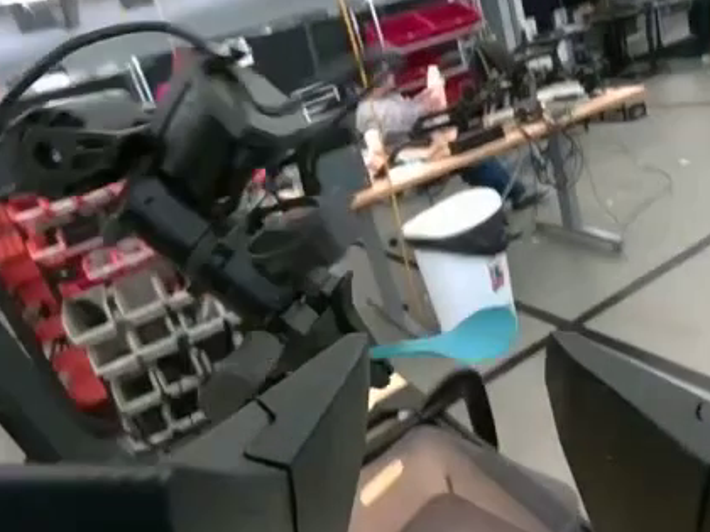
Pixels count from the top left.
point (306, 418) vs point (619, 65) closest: Point (306, 418)
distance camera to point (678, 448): 2.4 inches
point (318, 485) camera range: 2.7 inches
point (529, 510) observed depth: 19.7 inches
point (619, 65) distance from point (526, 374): 169.1 inches
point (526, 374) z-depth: 82.6 inches
